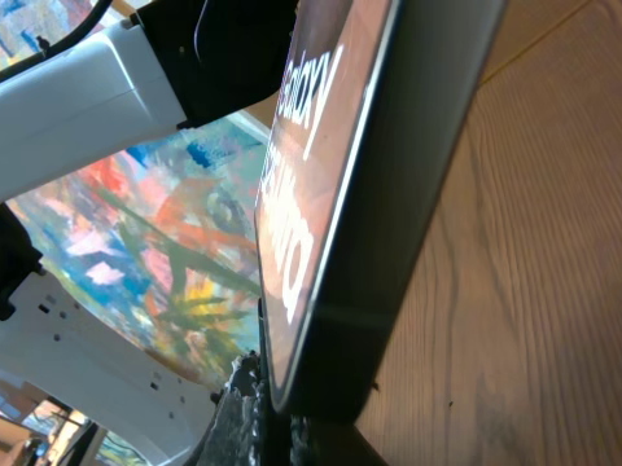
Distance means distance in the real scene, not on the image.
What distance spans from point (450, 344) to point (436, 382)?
0.04 m

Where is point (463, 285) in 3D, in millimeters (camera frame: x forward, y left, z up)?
(459, -158, -55)

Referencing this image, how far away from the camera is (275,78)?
0.648 feet

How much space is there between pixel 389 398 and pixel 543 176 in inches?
11.00

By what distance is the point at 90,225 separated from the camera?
110.0cm

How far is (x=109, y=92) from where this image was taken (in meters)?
0.19

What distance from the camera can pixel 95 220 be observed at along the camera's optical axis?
1.08m

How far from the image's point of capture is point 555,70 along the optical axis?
0.55 metres

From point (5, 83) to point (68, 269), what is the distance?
125.1 centimetres

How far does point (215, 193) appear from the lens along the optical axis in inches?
37.21

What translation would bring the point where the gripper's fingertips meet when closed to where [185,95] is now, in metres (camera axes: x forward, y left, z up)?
(0.099, 0.049, 0.100)

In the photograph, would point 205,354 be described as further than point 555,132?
Yes

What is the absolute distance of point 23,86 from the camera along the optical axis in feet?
0.61

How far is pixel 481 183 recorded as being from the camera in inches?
21.03

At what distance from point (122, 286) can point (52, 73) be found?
1209mm

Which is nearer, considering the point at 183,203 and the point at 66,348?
the point at 66,348

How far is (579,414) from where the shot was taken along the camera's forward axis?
30.5cm

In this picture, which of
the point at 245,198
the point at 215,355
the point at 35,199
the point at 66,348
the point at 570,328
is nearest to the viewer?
the point at 66,348

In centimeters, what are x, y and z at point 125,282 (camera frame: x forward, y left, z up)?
(125.1, 57.7, -15.5)

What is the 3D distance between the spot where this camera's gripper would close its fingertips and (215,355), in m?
1.42

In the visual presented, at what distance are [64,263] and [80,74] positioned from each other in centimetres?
125.8

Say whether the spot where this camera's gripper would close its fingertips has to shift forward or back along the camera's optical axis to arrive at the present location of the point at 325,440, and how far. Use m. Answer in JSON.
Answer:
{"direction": "back", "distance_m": 0.034}

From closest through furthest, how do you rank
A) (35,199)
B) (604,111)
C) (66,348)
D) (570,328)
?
(66,348)
(570,328)
(604,111)
(35,199)

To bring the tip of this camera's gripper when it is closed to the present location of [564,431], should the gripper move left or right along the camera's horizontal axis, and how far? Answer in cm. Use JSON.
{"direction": "right", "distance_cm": 18.3}

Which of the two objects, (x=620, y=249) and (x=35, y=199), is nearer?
(x=620, y=249)

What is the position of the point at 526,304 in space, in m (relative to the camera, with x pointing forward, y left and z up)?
(0.387, -0.187, -0.063)

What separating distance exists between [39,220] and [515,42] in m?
1.20
